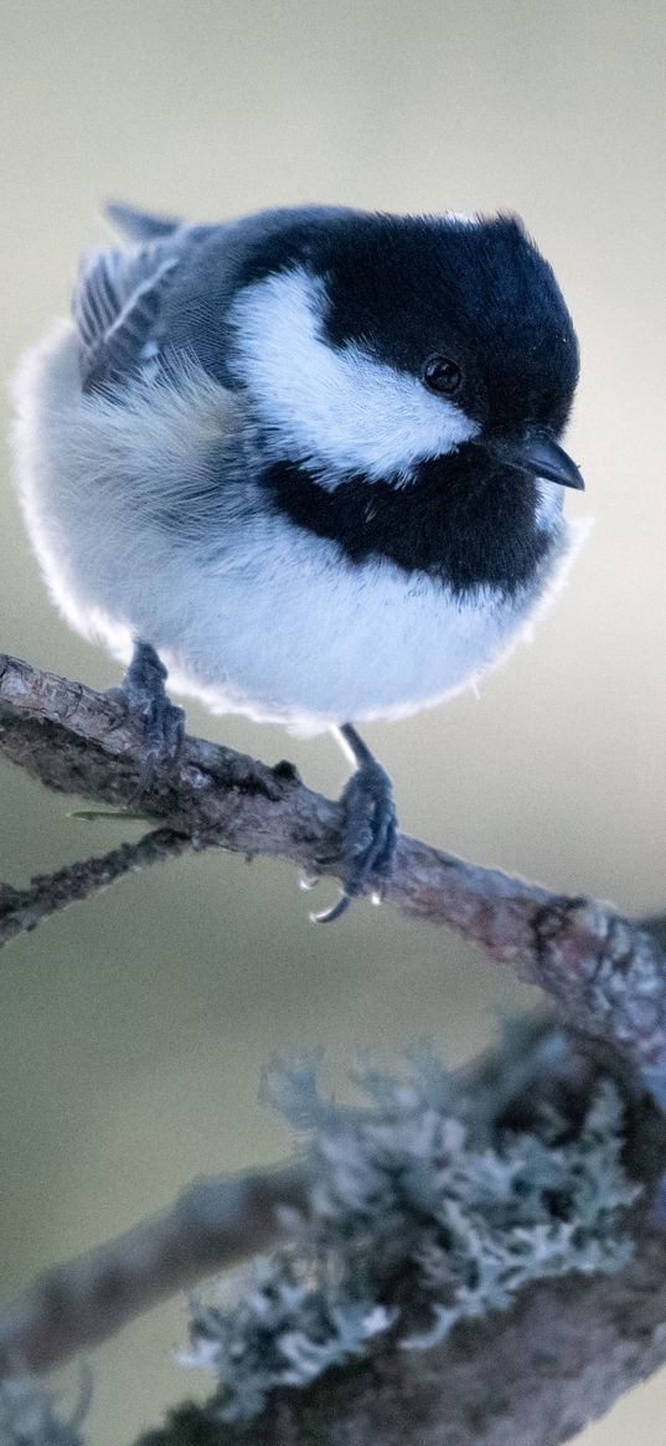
**Question:** What gripper opening do I need for the bird @ (x=304, y=471)?
1) 2.4 cm
2) 6.1 cm
3) 9.6 cm
4) 3.8 cm
**Answer:** 2

**Question:** How far from the camera would you say the bird @ (x=304, y=471) is?
1) 22.6 cm
2) 16.1 cm
**Answer:** 1

